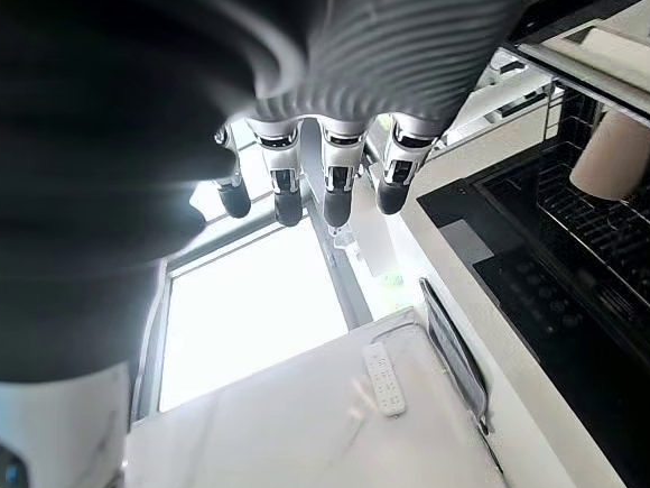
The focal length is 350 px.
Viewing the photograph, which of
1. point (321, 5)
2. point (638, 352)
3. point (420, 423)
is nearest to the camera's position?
point (321, 5)

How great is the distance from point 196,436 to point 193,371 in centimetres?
67.8

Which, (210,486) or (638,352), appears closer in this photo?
(638,352)

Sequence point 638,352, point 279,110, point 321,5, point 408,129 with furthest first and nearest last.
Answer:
point 638,352
point 408,129
point 279,110
point 321,5

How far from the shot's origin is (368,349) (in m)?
0.92

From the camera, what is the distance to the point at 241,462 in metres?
0.84

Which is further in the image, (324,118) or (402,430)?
(402,430)

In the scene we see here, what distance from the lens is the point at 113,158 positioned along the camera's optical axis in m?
0.05

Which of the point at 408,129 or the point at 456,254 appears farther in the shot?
the point at 456,254

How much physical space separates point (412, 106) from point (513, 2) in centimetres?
2.8

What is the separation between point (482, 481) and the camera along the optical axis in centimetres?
68.2

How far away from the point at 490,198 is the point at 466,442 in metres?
0.53

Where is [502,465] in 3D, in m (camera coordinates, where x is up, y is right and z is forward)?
(-0.321, 0.258, 0.509)

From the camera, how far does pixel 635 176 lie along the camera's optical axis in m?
0.46

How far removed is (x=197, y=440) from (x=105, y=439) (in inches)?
39.83

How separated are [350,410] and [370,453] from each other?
10.4 centimetres

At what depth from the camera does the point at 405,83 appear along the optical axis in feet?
0.27

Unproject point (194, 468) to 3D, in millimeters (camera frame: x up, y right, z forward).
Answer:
(-574, -333, 857)

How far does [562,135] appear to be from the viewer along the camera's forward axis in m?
0.54

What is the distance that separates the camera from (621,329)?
0.37 meters

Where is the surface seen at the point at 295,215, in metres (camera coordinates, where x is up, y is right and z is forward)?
(0.015, -0.016, 0.193)

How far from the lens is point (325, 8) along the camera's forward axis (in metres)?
0.06

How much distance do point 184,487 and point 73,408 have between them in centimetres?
102.8
